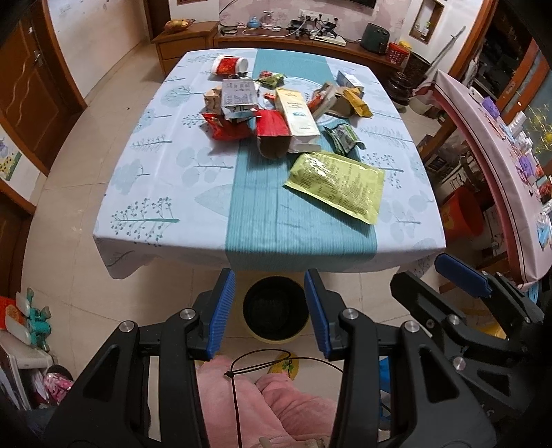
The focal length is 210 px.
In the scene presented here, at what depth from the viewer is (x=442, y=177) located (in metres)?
1.110

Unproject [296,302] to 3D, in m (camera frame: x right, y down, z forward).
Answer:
(0.099, 0.313, 0.734)

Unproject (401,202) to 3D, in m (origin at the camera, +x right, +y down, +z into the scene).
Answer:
(0.240, -0.027, 0.336)

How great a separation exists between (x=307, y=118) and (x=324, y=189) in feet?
0.414

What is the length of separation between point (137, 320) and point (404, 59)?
281.9 centimetres

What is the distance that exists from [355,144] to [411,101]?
7.047 ft

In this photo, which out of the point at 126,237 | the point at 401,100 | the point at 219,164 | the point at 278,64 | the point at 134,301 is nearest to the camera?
the point at 126,237

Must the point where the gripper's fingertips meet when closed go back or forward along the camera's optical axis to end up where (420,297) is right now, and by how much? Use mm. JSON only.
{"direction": "back", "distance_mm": 46}

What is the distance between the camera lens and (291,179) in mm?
323

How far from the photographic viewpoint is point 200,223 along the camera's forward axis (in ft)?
0.957

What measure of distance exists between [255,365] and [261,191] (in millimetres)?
778

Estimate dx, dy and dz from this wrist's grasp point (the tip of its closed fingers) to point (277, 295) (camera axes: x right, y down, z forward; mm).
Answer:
(30, 273, 667)

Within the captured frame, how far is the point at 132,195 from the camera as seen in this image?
0.300 meters

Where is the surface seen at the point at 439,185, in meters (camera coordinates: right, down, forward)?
(1.201, -0.225, 1.138)

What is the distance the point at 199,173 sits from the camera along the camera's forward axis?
1.066 ft

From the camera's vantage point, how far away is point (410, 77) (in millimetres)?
1435

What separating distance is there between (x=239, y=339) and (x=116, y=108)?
6.549 ft

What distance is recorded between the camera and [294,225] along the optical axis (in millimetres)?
301

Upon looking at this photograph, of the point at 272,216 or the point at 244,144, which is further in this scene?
the point at 244,144

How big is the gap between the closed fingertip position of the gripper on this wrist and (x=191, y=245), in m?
0.184

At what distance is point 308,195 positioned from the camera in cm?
32.3

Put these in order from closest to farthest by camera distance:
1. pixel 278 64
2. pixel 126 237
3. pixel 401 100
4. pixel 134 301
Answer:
pixel 126 237 < pixel 278 64 < pixel 134 301 < pixel 401 100

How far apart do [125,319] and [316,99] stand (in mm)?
1115

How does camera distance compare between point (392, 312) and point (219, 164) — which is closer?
point (219, 164)

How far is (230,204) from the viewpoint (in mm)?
307

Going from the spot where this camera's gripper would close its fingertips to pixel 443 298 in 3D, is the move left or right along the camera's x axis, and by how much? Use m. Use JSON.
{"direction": "right", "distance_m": 0.089}

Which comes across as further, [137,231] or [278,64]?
[278,64]
